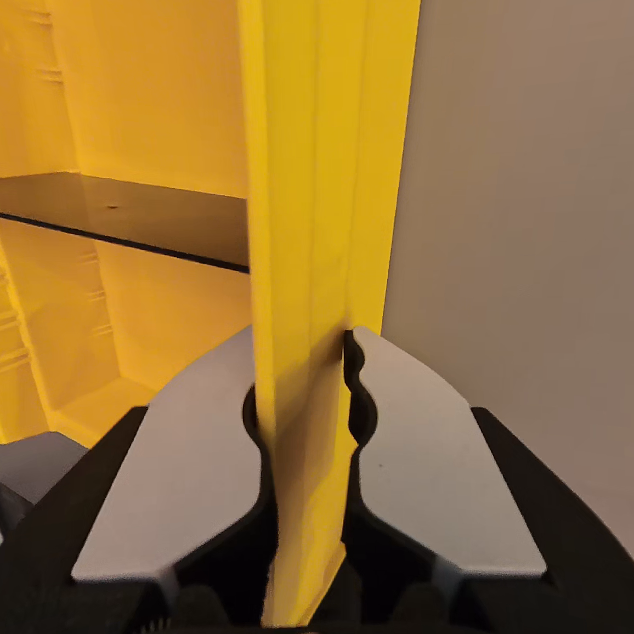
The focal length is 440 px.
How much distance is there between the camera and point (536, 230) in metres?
0.15

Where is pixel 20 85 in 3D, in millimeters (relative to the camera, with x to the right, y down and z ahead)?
(-134, -103, 211)

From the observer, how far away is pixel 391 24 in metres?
0.12

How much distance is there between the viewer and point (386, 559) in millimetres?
67

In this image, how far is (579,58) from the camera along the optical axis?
0.424 ft

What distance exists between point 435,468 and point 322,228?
0.06 m

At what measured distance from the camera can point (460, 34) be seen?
0.14 metres

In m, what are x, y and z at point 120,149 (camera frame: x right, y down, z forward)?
(-0.091, -0.076, 0.214)

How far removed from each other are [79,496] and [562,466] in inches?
6.61

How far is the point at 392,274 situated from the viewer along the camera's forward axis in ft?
0.58

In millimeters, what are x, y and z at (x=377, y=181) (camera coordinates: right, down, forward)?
(18, -40, 137)

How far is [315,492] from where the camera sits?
14.1 cm

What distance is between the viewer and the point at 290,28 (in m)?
0.09

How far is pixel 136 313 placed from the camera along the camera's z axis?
0.24 metres
